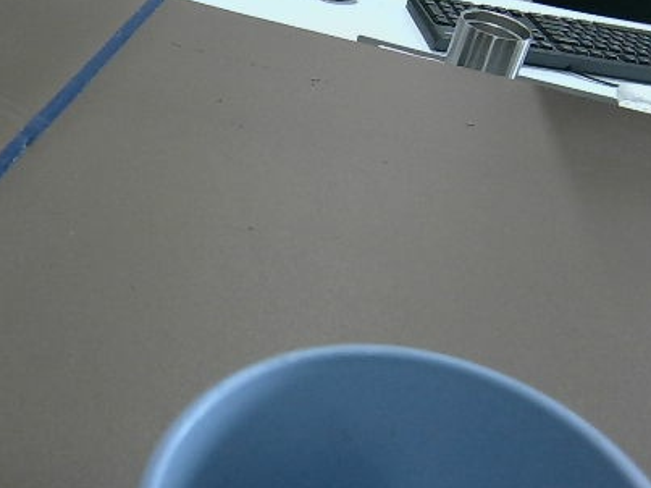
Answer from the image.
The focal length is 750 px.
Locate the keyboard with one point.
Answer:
(592,47)
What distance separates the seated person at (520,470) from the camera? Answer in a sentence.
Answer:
There isn't a seated person in this view.
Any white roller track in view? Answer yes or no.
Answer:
No
